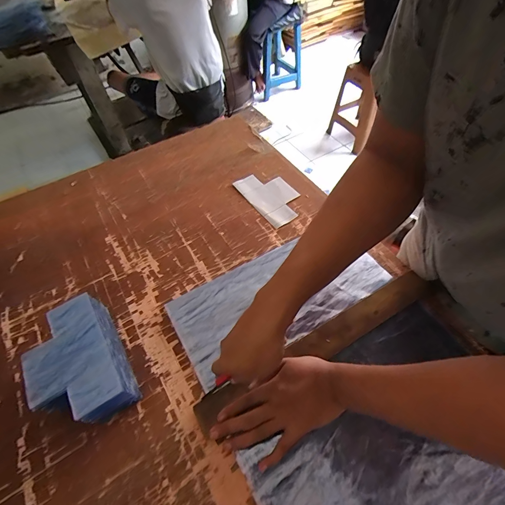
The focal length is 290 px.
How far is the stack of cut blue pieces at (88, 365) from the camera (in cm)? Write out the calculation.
Endpoints: (51, 309), (96, 422)
Actual size: about 17.7 cm
Size in pixels = sqrt((96 - 51)^2 + (422 - 309)^2) = 122 px
Depth = focal length * actual size / size in pixels = 290 * 17.7 / 122 = 42.1 cm
